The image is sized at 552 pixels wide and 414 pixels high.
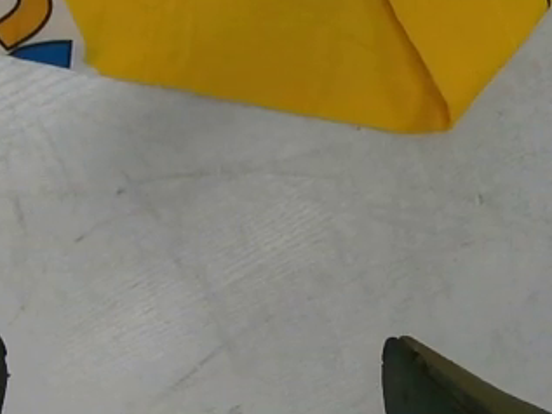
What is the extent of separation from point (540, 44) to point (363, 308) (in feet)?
0.48

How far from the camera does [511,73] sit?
0.33 metres

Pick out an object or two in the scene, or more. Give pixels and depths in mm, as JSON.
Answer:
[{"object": "pillowcase", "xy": [249, 11], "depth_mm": 301}]

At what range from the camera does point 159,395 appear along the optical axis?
340 millimetres

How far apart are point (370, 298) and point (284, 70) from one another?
0.392 ft

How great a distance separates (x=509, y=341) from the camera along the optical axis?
365mm

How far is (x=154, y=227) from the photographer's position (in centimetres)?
31.9

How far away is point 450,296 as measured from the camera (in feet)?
1.16

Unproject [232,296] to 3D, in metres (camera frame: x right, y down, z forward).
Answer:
(-0.022, 0.044, 0.334)

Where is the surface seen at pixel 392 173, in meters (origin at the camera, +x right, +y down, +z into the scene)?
(0.054, -0.015, 0.331)

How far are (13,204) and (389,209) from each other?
0.579 ft

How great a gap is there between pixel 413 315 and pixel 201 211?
12.2 cm

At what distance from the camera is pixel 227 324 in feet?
1.10

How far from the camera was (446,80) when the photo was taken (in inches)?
12.50

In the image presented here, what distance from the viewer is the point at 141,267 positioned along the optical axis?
323 millimetres
